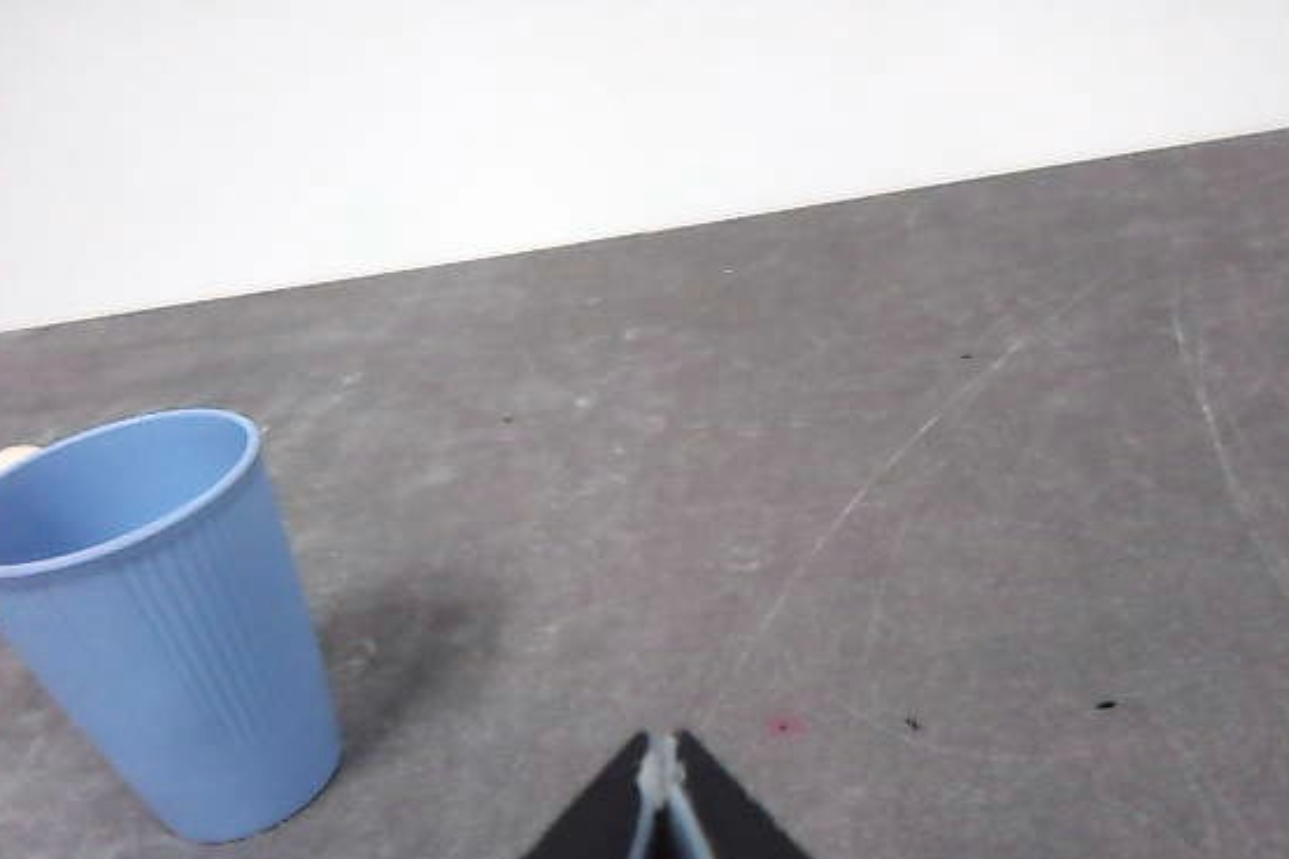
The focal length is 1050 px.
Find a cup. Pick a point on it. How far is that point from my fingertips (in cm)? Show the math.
Where the fingertips would meet: at (661, 757), depth ≈ 13.4 cm
Cup: at (124, 557), depth ≈ 24.2 cm
Forward = object depth − fingertip depth = 24.2 − 13.4 = 10.8 cm
Right of the fingertips ≈ -12.3 cm
Down from the fingertips ≈ -2.5 cm
Distance = √(forward² + right² + down²) = √(10.8² + (-12.3)² + (-2.5)²) = 16.6 cm
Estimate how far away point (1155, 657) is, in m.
0.301
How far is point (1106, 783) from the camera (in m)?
0.268
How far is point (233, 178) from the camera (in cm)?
73.4
